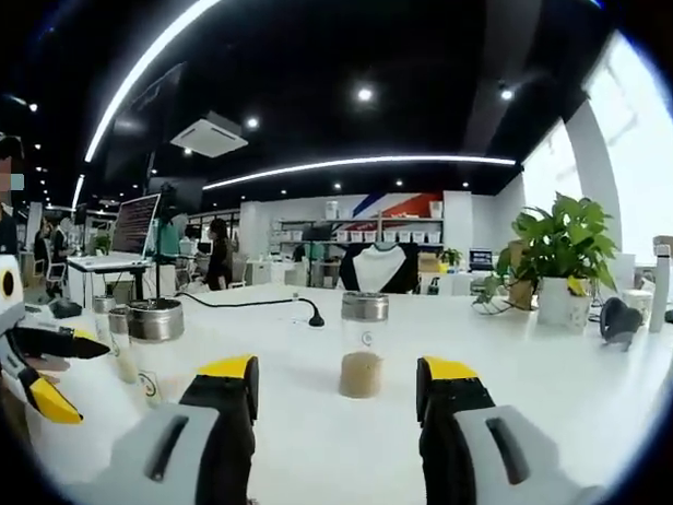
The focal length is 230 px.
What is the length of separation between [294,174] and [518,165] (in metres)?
4.679

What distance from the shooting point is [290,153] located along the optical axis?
4.065 metres

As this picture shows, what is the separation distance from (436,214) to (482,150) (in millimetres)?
1749

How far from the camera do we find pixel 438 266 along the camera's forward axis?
2651mm

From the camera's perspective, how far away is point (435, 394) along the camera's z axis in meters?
0.069

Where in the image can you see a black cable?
(258, 304)

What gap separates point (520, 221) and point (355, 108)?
9.477 ft

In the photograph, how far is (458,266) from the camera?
2.628 metres

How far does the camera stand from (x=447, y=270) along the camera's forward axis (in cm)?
261.8

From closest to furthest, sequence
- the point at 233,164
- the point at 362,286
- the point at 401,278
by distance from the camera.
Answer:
the point at 401,278, the point at 362,286, the point at 233,164

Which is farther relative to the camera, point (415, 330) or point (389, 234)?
point (389, 234)

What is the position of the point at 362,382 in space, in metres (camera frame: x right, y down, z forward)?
(0.029, 0.149, 0.235)

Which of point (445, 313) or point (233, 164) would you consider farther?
point (233, 164)

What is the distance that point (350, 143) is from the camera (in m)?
3.704

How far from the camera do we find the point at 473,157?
9.932 ft

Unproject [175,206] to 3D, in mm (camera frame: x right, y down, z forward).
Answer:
(-1410, -411, 1641)

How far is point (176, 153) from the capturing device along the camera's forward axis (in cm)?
328.0

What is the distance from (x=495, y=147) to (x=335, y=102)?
8.922 ft

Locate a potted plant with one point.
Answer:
(561, 256)

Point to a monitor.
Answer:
(134, 224)
